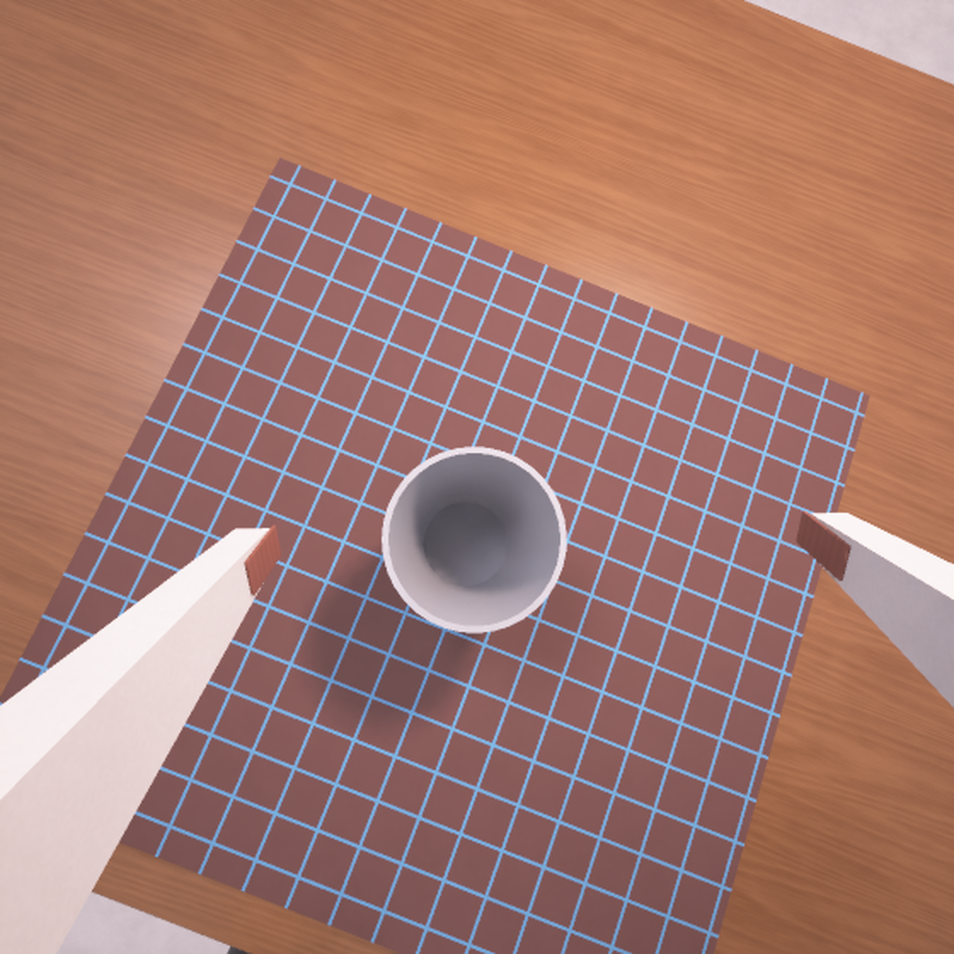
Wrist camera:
Q1. Using the camera on my hand, how far up or down is the cup at (474,539) from where I point? (Unit: cm) Round it. Don't use digits.
A1. Down by twelve centimetres.

Q2. Using the camera on my hand, how far up or down is the surface at (580,624) from where I point? (Unit: cm) Round it. Don't use digits.
A2. Down by seventeen centimetres.

Q3. How far is the cup at (474,539) beyond where the jaws currently end, along the gripper axis? (Unit: cm) Round it. Don't use digits.
A3. Twenty-two centimetres.

Q4. would 30 centimetres of forward travel leave the gripper short of the surface at (580,624)
A4. No.

Q5. From fingertips to the surface at (564,489), what's the distance? (Unit: cm) Round it. Don't use digits.
A5. Twenty-seven centimetres.

Q6. What advance is still needed to bring the fingertips level with the surface at (614,477)? (Unit: cm) Round it. Don't use digits.
A6. Twenty-five centimetres.

